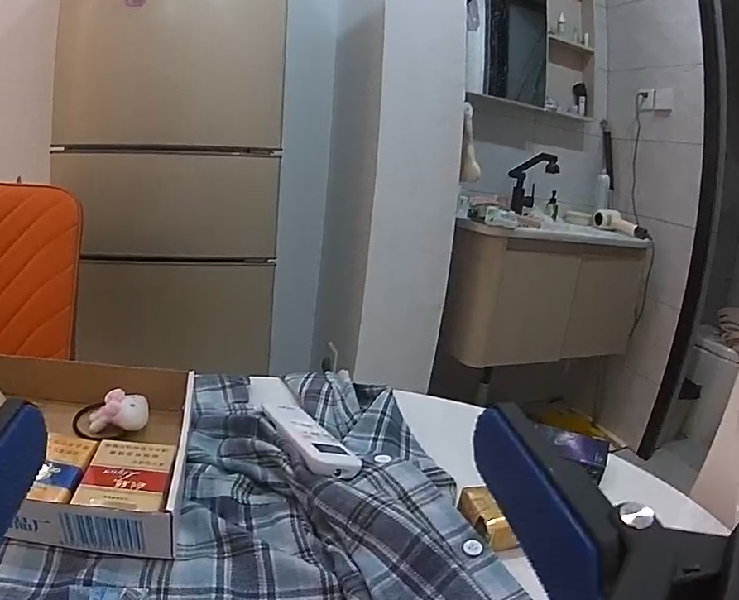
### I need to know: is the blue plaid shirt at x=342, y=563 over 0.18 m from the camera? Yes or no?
yes

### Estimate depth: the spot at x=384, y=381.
1.427 m

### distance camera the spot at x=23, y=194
0.584 m

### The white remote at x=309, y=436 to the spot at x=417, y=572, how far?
0.151 m

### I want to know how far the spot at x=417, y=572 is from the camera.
0.253 m

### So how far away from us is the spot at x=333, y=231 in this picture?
1.596 m

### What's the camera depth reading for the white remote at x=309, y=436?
0.374 m

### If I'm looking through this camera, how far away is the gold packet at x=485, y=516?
0.312 m

